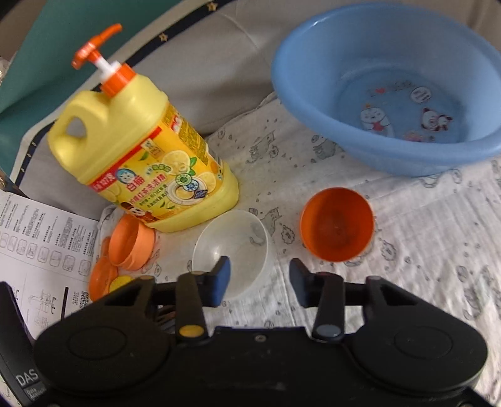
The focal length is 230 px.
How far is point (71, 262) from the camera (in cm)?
43.0
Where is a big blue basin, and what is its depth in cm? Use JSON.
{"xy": [391, 91], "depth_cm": 24.7}
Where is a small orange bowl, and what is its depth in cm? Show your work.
Position in the image: (337, 224)
Edges: (334, 262), (339, 187)
Size in the image = sqrt((339 - 334)^2 + (262 - 187)^2) = 75 px
Real size ≈ 6.5 cm
Distance = focal length * real size / size in the image = 230 * 6.5 / 75 = 19.9 cm
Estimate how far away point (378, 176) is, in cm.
21.8
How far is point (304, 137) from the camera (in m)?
0.289
